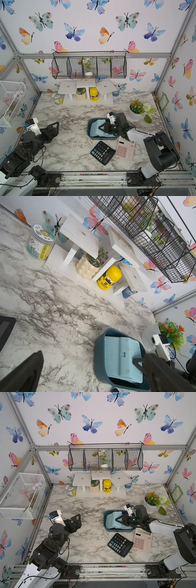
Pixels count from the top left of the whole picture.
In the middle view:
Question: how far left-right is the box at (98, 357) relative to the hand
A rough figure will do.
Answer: Right by 0.02 m

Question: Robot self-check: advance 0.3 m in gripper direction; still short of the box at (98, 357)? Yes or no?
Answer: No

